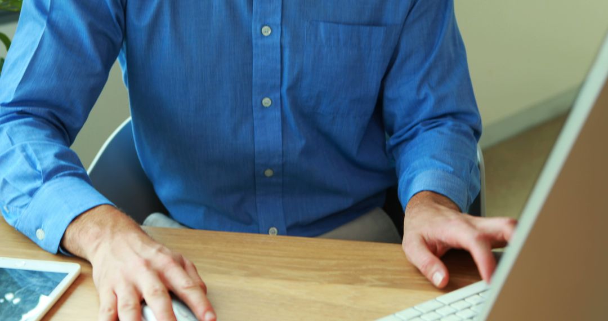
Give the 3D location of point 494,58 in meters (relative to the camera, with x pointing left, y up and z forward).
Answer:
(-0.80, 0.43, 2.82)

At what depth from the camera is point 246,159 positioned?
1.17 meters

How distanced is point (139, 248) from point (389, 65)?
0.62m

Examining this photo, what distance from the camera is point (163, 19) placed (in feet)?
3.57

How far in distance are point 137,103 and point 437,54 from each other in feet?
1.73

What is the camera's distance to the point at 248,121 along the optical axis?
1.15 m

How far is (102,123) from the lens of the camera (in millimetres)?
2148

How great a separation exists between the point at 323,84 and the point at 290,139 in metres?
0.11

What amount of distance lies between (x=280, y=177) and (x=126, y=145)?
0.29 m

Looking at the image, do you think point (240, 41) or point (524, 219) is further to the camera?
point (240, 41)

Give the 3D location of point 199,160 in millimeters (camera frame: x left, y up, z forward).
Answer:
(182, 0, 1170)

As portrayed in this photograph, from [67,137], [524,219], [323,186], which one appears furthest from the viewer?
[323,186]

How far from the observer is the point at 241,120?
3.75ft

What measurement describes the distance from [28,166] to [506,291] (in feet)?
2.31

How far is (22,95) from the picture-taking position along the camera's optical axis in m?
0.96

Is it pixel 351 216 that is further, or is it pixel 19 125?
pixel 351 216

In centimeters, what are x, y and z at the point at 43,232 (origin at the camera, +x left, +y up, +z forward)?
(32, -9, 82)

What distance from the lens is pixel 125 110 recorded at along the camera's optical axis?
7.11 ft

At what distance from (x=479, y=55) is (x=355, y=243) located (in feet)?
6.91

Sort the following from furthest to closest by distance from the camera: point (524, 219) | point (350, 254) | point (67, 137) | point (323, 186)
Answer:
point (323, 186) > point (67, 137) > point (350, 254) > point (524, 219)

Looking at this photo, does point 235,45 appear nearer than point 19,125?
No

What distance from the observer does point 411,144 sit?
3.76 ft

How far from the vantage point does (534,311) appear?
14.6 inches
